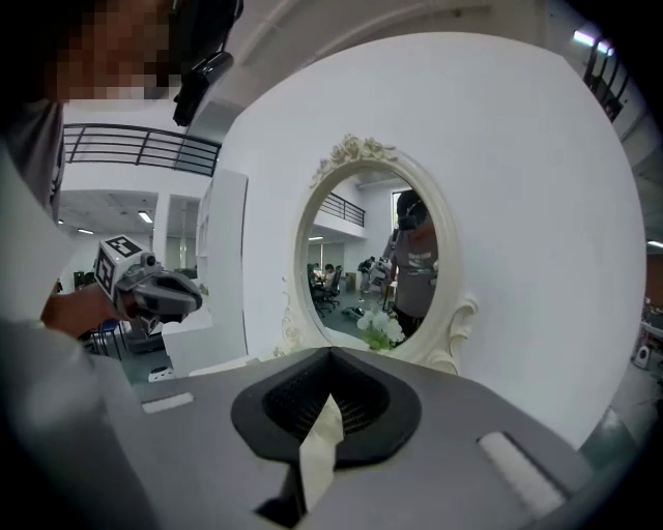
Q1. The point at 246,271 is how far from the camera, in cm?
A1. 104.0 centimeters

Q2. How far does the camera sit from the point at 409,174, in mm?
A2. 314 millimeters

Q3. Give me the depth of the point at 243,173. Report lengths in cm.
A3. 116.3 centimeters

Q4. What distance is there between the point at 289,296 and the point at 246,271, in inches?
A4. 24.6 inches

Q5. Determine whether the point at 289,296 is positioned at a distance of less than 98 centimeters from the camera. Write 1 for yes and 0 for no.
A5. 1

